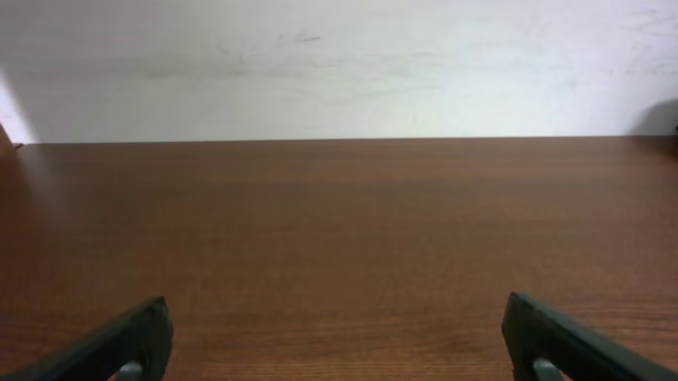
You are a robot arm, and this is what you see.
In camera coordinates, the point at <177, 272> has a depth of 0.341m.
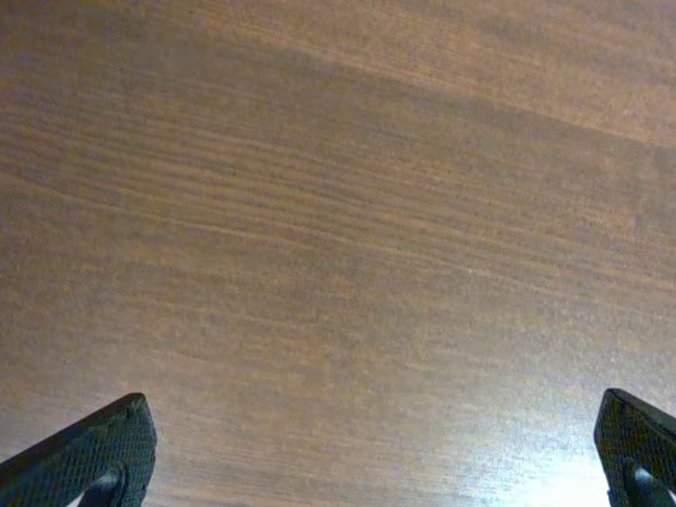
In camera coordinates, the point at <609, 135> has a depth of 0.265m.
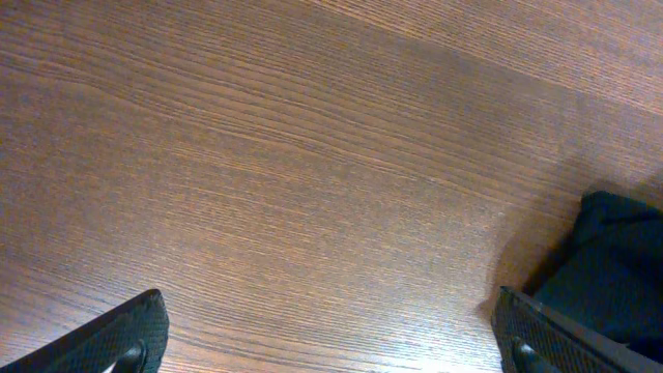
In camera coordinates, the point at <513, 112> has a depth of 0.267m.
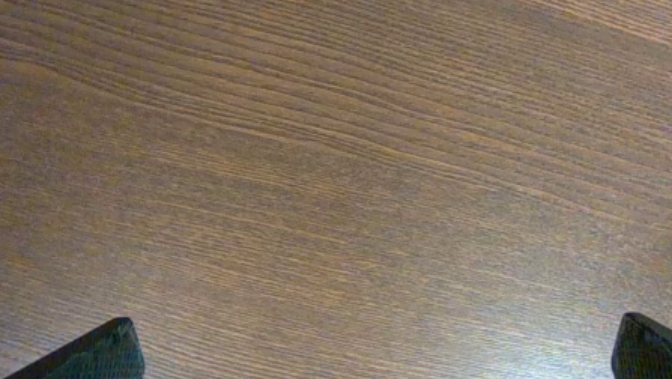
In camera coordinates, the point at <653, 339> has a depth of 0.079m.
